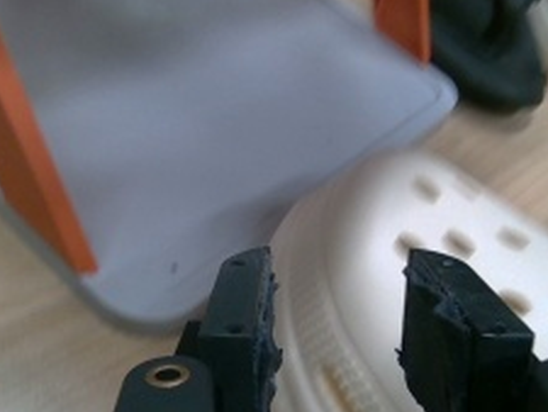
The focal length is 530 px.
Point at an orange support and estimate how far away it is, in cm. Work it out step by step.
Position in the image: (393, 18)
Edge pixels: (378, 28), (429, 28)
Apparent size = 429 − 378 = 51 px
Real size ≈ 3.0 cm
Distance from the camera = focal length × real size / apparent size = 530 × 3.0 / 51 = 31.2 cm
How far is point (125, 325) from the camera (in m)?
0.17
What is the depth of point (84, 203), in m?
0.19
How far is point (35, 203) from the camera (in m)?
0.16
